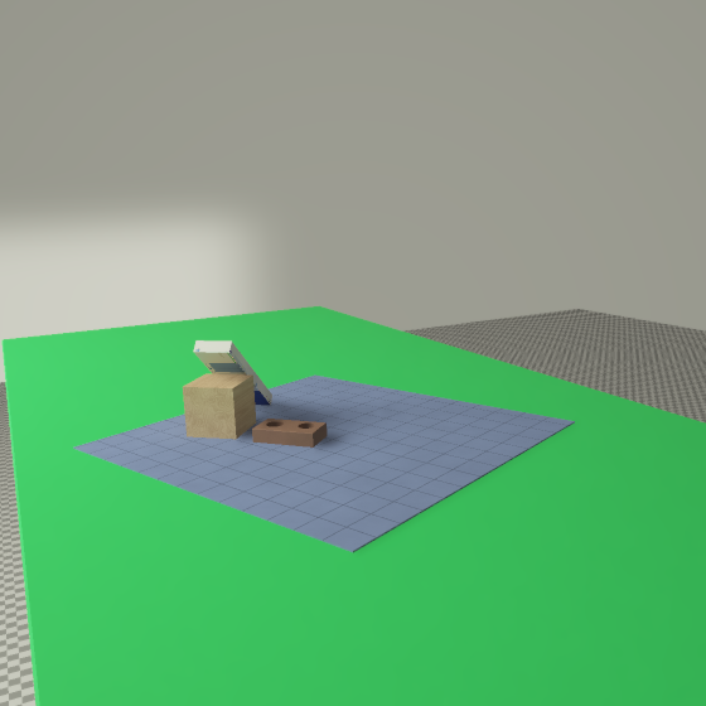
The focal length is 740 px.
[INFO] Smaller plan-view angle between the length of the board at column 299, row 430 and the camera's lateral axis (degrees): 20 deg
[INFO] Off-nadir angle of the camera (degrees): 78 deg
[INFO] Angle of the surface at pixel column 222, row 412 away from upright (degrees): 0 deg
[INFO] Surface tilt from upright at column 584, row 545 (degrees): 90 deg
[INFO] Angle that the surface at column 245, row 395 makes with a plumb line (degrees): 0 deg
